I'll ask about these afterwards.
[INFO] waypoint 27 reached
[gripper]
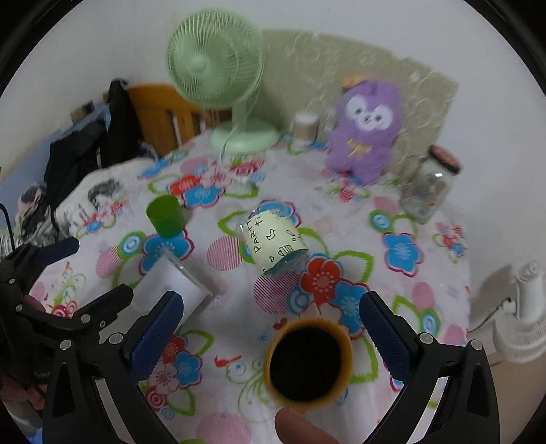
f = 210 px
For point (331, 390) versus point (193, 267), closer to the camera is point (331, 390).
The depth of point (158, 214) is 11.3in.
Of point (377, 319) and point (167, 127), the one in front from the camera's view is point (377, 319).
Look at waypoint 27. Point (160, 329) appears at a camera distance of 3.2in.
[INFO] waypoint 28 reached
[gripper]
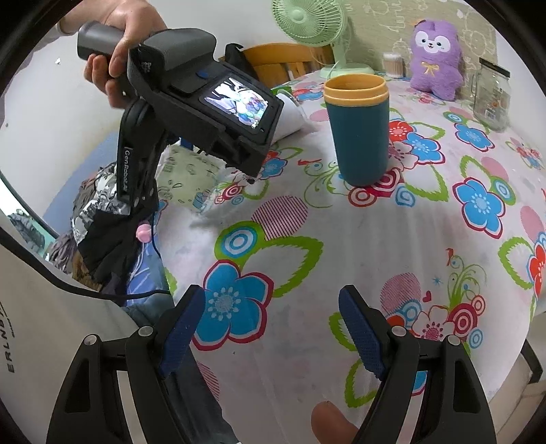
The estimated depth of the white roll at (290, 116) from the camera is 10.3in.
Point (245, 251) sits 8.0in from the camera.
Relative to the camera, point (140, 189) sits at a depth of 5.9in.
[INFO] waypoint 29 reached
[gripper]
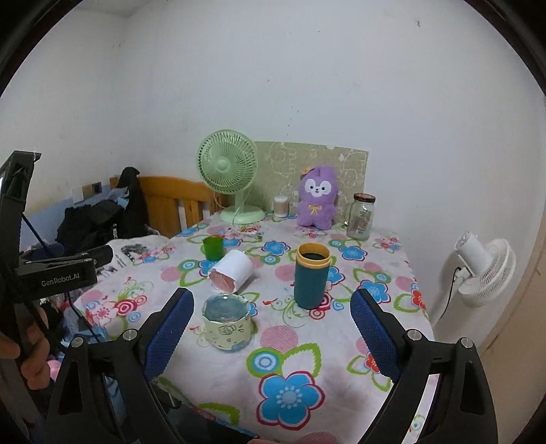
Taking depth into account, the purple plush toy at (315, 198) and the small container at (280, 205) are 6.1in apart.
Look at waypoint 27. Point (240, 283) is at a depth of 10.1in.
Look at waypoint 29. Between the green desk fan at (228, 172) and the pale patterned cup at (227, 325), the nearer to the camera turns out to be the pale patterned cup.
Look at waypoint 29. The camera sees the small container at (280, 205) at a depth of 31.1in.
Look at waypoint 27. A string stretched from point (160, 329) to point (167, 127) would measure 33.8in.
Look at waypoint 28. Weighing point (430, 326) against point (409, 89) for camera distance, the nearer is point (430, 326).
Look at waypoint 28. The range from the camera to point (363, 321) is 3.1in.
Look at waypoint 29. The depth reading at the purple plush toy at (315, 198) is 26.9in.
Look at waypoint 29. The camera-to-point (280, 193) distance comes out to 32.4in.
